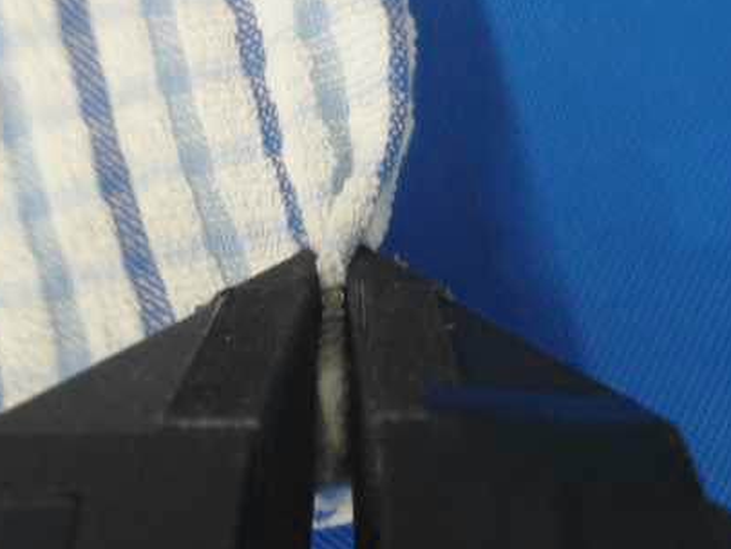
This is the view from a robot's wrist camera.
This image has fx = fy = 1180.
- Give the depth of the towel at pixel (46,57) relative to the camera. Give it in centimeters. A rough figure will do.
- 18 cm
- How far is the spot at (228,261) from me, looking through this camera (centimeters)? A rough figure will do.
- 18 cm
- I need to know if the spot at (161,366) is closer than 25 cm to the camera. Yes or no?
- yes
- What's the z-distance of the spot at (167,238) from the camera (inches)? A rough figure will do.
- 7 in
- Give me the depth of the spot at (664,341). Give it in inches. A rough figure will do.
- 7 in
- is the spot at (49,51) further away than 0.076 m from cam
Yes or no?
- yes
